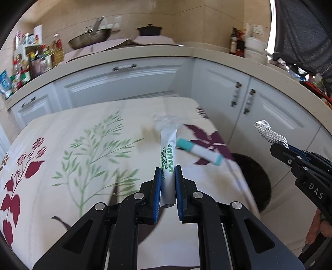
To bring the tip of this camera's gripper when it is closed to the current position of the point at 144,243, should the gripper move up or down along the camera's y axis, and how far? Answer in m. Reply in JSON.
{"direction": "down", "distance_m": 0.092}

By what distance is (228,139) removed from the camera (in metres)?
0.621

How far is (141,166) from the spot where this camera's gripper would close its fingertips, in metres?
0.087

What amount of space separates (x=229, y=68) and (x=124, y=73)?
512mm

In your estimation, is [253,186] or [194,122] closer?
[194,122]

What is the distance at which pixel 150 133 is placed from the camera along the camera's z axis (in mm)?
270

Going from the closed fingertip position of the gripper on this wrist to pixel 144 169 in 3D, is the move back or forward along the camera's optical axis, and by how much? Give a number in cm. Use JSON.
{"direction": "forward", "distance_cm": 7.1}

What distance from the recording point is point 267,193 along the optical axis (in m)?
0.323

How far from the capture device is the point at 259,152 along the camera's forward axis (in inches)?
17.75

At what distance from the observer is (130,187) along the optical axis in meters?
0.175

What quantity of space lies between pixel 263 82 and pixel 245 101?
0.129 metres

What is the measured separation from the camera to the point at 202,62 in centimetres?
61.0

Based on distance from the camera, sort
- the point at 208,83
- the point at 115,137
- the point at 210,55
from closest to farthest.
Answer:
the point at 115,137, the point at 210,55, the point at 208,83

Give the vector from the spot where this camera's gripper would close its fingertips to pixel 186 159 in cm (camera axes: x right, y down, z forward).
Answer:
(3.3, 0.0, 8.9)

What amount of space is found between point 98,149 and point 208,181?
0.211 metres

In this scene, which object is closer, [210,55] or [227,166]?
[227,166]

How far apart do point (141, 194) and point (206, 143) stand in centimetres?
19.9

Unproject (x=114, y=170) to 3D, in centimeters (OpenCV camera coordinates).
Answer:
(-8.9, 5.2, 19.5)

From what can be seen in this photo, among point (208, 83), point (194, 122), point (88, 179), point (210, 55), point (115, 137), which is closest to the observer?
point (88, 179)

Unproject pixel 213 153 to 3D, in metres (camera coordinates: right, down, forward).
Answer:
(0.083, 0.026, 0.221)

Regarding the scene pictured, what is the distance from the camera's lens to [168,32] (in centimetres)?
89.6

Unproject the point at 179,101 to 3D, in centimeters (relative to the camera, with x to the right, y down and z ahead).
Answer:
(3.7, -11.9, 39.0)

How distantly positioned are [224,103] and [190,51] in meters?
0.360

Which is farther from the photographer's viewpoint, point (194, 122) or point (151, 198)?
point (194, 122)

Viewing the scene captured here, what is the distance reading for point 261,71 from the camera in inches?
12.30

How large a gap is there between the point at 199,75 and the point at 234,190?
0.689 metres

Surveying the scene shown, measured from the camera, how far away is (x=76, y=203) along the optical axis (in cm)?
14.1
